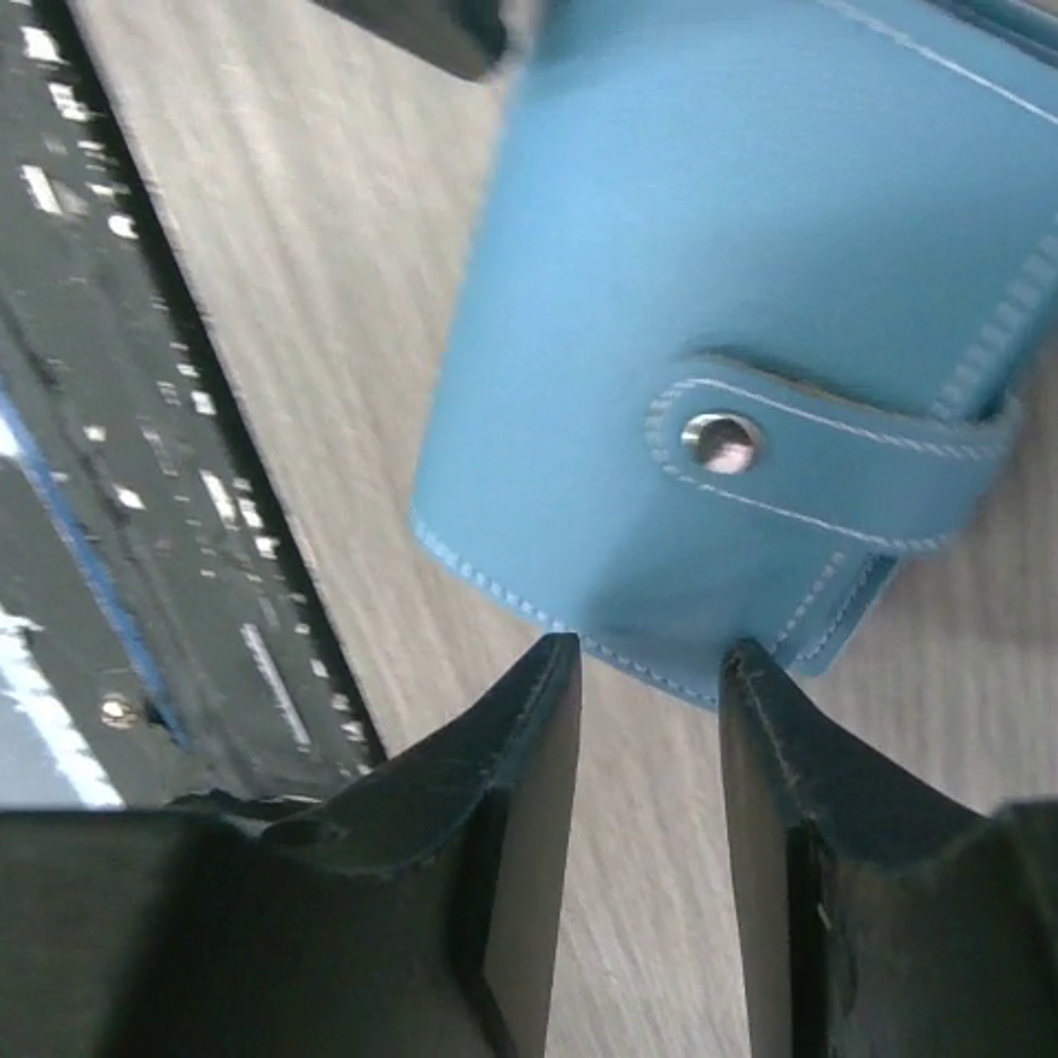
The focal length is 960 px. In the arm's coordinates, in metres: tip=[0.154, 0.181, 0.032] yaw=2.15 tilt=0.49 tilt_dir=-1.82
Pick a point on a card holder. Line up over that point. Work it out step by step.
Card holder: pixel (821, 188)
Going straight down, the gripper lands at: (644, 655)
Error right in the image ≈ 0.022 m
Error up in the image ≈ 0.072 m
Image right, in the arm's axes = (cos(yaw), sin(yaw)) = (cos(2.15), sin(2.15)) = (-0.547, 0.837)
Image up, in the arm's axes = (-sin(yaw), cos(yaw)) = (-0.837, -0.547)
Move = error right · image right + error up · image up = 0.022 · (-0.547, 0.837) + 0.072 · (-0.837, -0.547) = (-0.072, -0.021) m
New position = tip + move = (0.154, 0.181) + (-0.072, -0.021) = (0.082, 0.160) m
Length of the move = √((-0.072)² + (-0.021)²) = 0.075 m
Lined up before the move (within 0.02 m)? 0.075 ≥ 0.02, so no
